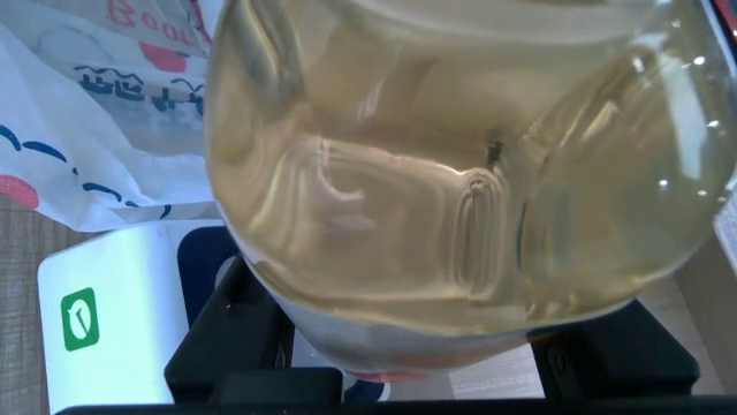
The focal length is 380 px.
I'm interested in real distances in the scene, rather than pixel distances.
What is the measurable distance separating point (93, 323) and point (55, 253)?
0.032 meters

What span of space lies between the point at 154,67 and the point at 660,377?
9.69 inches

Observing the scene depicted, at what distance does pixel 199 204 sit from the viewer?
134mm

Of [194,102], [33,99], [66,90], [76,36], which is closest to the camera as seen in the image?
[33,99]

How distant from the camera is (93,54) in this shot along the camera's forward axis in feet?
0.580

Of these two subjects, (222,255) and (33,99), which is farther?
(222,255)

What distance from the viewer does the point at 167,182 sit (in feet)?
0.429

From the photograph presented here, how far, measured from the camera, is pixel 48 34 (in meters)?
0.161

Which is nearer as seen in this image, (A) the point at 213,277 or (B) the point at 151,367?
(B) the point at 151,367

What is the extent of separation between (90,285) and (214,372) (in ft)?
0.271

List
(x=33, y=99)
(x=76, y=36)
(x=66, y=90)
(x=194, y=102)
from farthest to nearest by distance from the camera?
1. (x=194, y=102)
2. (x=76, y=36)
3. (x=66, y=90)
4. (x=33, y=99)

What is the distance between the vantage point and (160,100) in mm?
200

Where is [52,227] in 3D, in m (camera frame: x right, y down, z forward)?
(-0.120, 0.009, 0.142)

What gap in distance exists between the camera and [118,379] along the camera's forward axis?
112mm

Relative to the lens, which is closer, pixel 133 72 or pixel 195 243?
pixel 195 243

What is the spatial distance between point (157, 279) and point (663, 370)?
12.8cm

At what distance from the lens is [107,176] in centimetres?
12.1

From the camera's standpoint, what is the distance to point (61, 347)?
121 mm

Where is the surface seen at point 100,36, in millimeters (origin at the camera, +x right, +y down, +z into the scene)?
(-133, -83, 186)

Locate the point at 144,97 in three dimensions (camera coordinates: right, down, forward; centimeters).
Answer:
(-11.4, -5.4, 19.2)

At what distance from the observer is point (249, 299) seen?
0.080 m

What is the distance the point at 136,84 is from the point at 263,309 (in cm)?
17.0

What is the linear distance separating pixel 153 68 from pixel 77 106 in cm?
9.1
